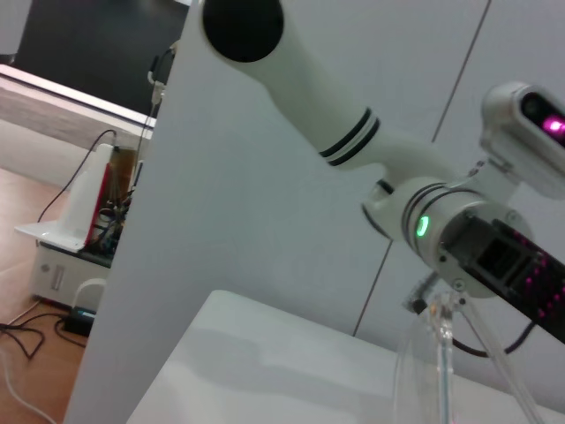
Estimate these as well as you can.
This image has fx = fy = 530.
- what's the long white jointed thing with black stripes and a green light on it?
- It's a robot arm.
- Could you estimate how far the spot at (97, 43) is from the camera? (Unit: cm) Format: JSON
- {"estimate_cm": 379}
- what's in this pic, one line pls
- A tilted view of a white robot arm above a white table, with a grey panel behind it and cabled equipment on the floor to the left.
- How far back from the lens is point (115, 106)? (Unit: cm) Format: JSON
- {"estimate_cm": 388}
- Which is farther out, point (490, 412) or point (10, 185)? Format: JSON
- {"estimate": "point (10, 185)"}
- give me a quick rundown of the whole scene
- A white robot arm with black bands reaches over a white tabletop in front of a plain grey panel, with a camera-like unit and some clear plastic parts near its end. On the left, past the panel, there's some equipment with loose cables on an orange-brown floor. The whole view is tilted.
